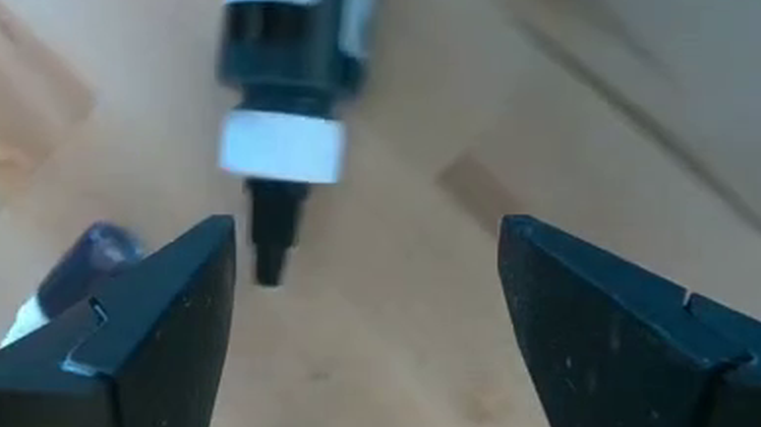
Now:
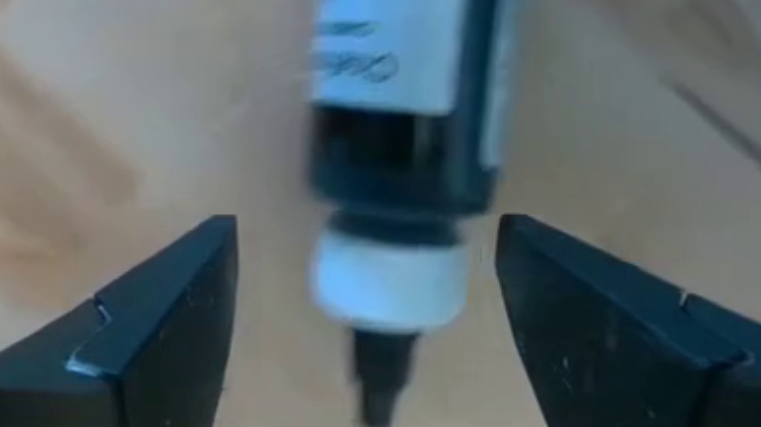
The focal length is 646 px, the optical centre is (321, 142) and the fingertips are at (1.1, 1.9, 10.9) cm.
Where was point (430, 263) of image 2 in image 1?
[308, 126]
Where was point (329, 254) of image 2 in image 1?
[231, 124]
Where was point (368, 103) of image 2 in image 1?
out of view
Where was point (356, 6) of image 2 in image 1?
out of view
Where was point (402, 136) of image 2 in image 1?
[278, 21]
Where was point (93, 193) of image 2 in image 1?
[60, 113]
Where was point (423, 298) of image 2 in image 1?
[304, 156]
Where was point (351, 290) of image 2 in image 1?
[248, 150]
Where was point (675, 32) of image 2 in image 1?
out of view
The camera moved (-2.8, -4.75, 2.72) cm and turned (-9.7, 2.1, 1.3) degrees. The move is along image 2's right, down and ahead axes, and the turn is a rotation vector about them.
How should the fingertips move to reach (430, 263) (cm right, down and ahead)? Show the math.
Same point in image 1: (308, 126)
Lens distortion: small
Without the rotation = (308, 126) rotated by (9.7, -2.1, -1.3) degrees = (282, 16)
Disparity in y = 16 - 263 = -247 px
Pixels from centre = 16 - 142 = -126 px
Depth = (focal length * move down - pixels from centre * move ahead) / disparity = (646 * (-4.75) - (-126) * 2.72) / (-247) = (-3068.5 - (-342.72)) / (-247) = -2725.78 / (-247) = 11.0 cm
Right of the camera = (x - centre x) * depth / focal length = (430 - 321) * 11.0 / 646 = 1.9 cm
Down from the camera = (y - centre y) * depth / focal length = (263 - 142) * 11.0 / 646 = 2.1 cm
Offset = (right, down, depth) - fingertips = (1.9, 2.1, 11.0) - (1.1, 1.9, 10.9) = (0.8, 0.2, 0.1) cm
Between the fingers? yes
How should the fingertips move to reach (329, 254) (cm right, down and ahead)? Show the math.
Same point in image 1: (231, 124)
Lens distortion: small
Without the rotation = (231, 124) rotated by (9.7, -2.1, -1.3) degrees = (203, 15)
Disparity in y = 15 - 254 = -239 px
Pixels from centre = 15 - 142 = -127 px
Depth = (focal length * move down - pixels from centre * move ahead) / disparity = (646 * (-4.75) - (-127) * 2.72) / (-239) = (-3068.5 - (-345.44)) / (-239) = -2723.06 / (-239) = 11.4 cm
Right of the camera = (x - centre x) * depth / focal length = (329 - 321) * 11.4 / 646 = 0.1 cm
Down from the camera = (y - centre y) * depth / focal length = (254 - 142) * 11.4 / 646 = 2.0 cm
Offset = (right, down, depth) - fingertips = (0.1, 2.0, 11.4) - (1.1, 1.9, 10.9) = (-1.0, 0.1, 0.5) cm
Between the fingers? yes
